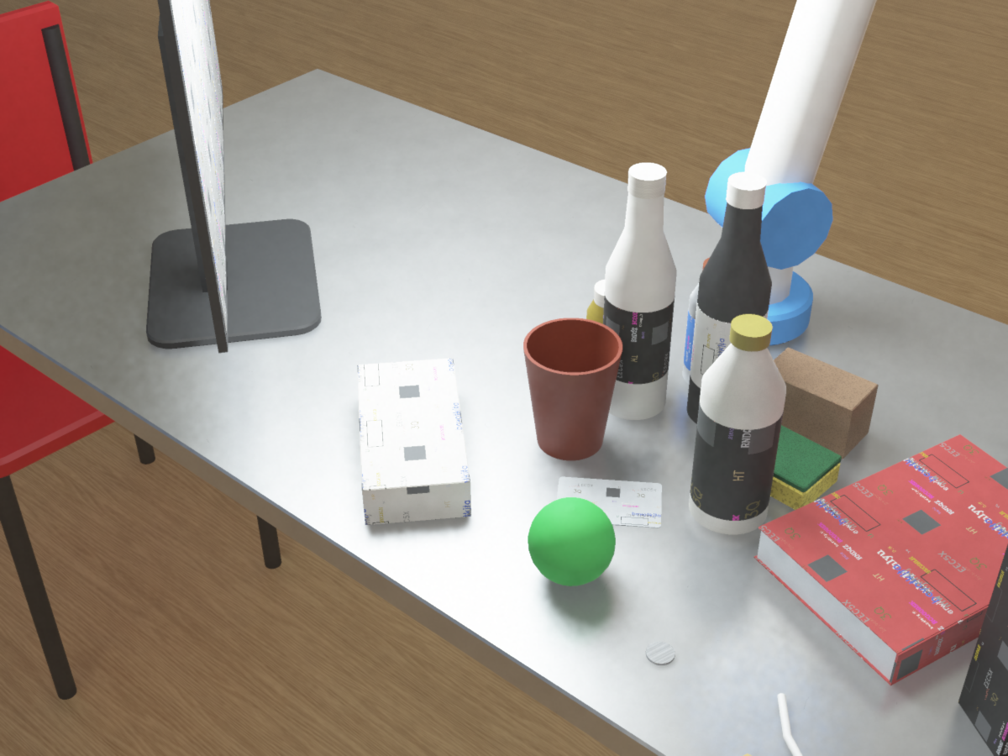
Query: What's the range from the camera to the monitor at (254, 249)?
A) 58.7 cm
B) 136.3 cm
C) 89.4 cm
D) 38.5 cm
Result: B)
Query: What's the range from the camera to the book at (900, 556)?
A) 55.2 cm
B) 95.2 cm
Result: B)
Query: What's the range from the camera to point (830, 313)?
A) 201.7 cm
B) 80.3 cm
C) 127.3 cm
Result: C)
